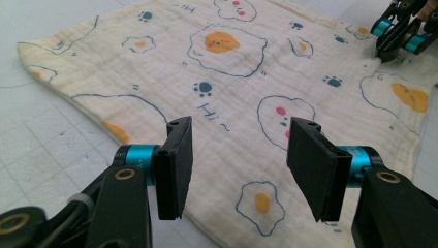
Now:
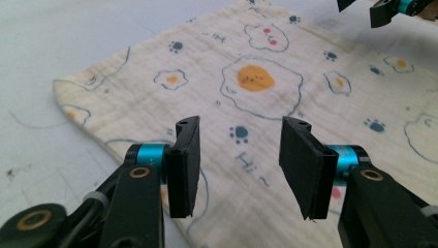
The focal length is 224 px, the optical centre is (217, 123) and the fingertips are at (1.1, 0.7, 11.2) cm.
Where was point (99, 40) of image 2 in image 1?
[67, 10]
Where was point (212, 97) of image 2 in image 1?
[179, 59]
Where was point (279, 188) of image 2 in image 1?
[239, 132]
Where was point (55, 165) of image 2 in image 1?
[20, 119]
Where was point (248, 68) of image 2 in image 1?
[215, 34]
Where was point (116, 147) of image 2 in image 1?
[82, 100]
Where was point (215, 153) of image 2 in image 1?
[179, 104]
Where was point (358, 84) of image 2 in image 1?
[321, 48]
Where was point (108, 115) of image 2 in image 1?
[75, 74]
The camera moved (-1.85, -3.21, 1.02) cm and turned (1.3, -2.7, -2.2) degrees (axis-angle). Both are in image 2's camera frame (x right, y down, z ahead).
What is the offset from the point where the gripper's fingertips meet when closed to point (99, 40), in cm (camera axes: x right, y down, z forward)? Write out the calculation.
In image 1: (67, 10)
Lens distortion: small
Without the rotation = (67, 10) rotated by (-1.3, 2.7, 2.2) degrees = (87, 14)
Shift in y = 14 - 40 = -26 px
Pixels from centre = 14 - 123 = -109 px
Depth = (focal length × move down - pixels from centre × move ahead) / shift = (224 × (-3.21) - (-109) × 1.02) / (-26) = (-719.04 - (-111.18)) / (-26) = -607.86 / (-26) = 23.4 cm
Right of the camera ≈ -12.5 cm
Down from the camera ≈ -8.7 cm
Offset = (right, down, depth) - fingertips = (-12.5, -8.7, 23.4) - (1.1, 0.7, 11.2) = (-13.6, -9.4, 12.2) cm
Would the fingertips close on that exact spot? no
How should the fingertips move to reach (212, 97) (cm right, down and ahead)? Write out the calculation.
In image 1: (179, 59)
Lens distortion: small
Without the rotation = (179, 59) rotated by (-1.3, 2.7, 2.2) degrees = (192, 64)
Shift in y = 64 - 97 = -33 px
Pixels from centre = 64 - 123 = -59 px
Depth = (focal length × move down - pixels from centre × move ahead) / shift = (224 × (-3.21) - (-59) × 1.02) / (-33) = (-719.04 - (-60.18)) / (-33) = -658.86 / (-33) = 20.0 cm
Right of the camera = (x - centre x) × depth / focal length = (212 - 217) × 20.0 / 224 = -0.4 cm
Down from the camera = (y - centre y) × depth / focal length = (97 - 123) × 20.0 / 224 = -2.3 cm
Offset = (right, down, depth) - fingertips = (-0.4, -2.3, 20.0) - (1.1, 0.7, 11.2) = (-1.5, -3.0, 8.8) cm
Would the fingertips close on that exact spot? no
